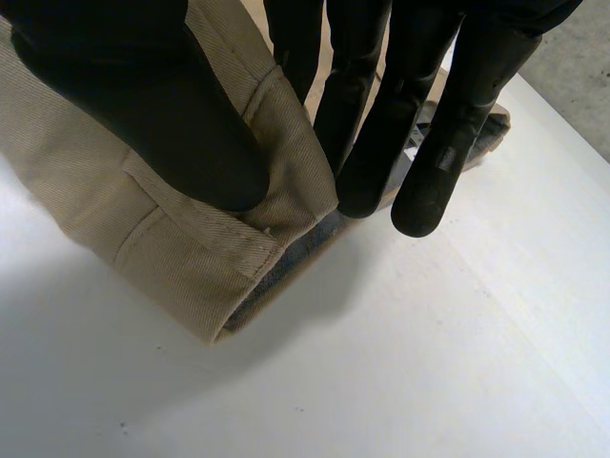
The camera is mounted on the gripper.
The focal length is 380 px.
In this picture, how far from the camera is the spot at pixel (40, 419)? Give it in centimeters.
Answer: That's 9.2 cm.
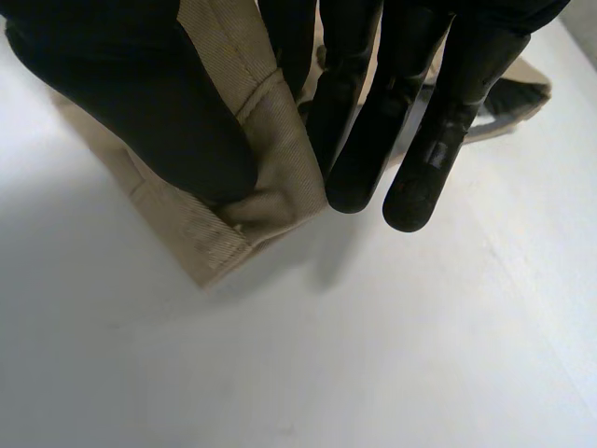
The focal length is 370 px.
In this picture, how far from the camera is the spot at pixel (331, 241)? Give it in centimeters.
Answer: That's 16.1 cm.
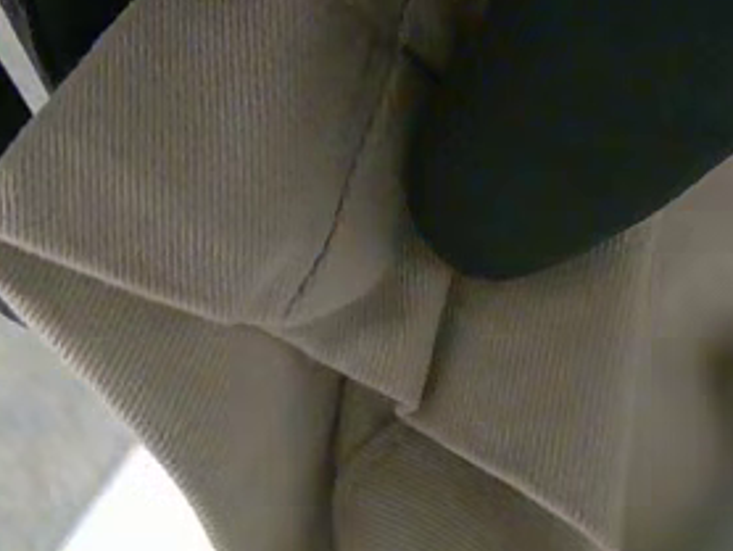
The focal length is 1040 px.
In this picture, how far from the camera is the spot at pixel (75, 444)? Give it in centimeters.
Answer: That's 61.5 cm.
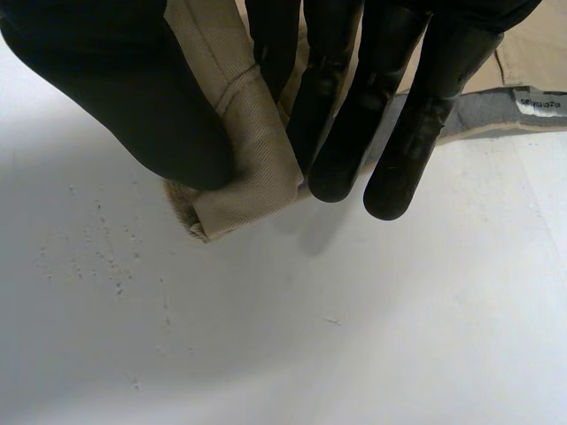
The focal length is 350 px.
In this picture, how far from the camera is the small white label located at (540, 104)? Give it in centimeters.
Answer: That's 23.7 cm.
